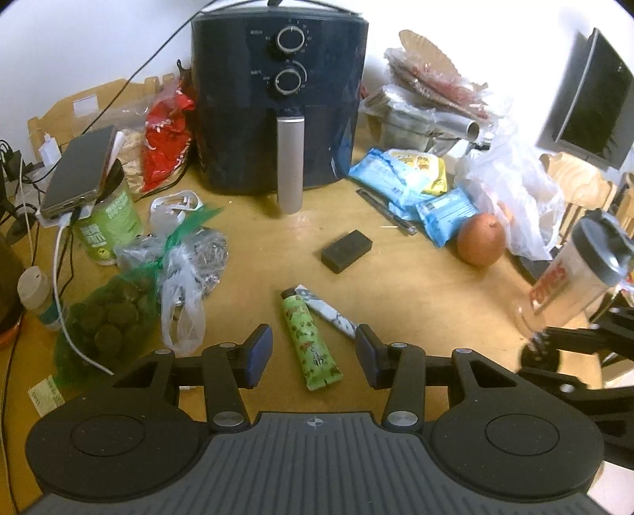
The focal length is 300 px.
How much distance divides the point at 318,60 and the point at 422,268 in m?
0.305

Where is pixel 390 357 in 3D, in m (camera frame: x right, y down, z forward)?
(0.029, 0.035, 0.105)

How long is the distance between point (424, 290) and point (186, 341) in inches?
11.44

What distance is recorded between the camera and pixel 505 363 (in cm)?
30.1

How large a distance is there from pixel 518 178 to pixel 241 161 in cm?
41.8

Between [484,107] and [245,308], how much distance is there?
19.72 inches

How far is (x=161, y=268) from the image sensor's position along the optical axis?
1.020 ft

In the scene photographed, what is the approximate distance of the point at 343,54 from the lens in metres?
0.306

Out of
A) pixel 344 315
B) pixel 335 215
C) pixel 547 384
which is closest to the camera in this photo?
pixel 547 384

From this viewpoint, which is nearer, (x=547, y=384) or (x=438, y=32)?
(x=547, y=384)

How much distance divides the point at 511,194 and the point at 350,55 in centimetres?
30.3

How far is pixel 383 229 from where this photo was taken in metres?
0.430

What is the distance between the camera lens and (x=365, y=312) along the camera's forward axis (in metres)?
0.335

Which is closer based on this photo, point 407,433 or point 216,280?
point 407,433

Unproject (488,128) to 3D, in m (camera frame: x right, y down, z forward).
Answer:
(0.302, -0.236, 0.406)

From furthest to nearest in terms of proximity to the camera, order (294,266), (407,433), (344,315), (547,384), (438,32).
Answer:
1. (438,32)
2. (294,266)
3. (344,315)
4. (547,384)
5. (407,433)

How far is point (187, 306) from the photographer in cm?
29.5

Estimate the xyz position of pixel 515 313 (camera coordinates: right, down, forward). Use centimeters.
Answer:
(28.8, 7.0, 34.7)

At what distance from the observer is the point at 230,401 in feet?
0.222

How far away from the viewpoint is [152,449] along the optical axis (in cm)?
4.6

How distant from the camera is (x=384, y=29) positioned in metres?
0.531

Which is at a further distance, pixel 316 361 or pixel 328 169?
pixel 328 169

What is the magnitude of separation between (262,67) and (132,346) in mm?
344
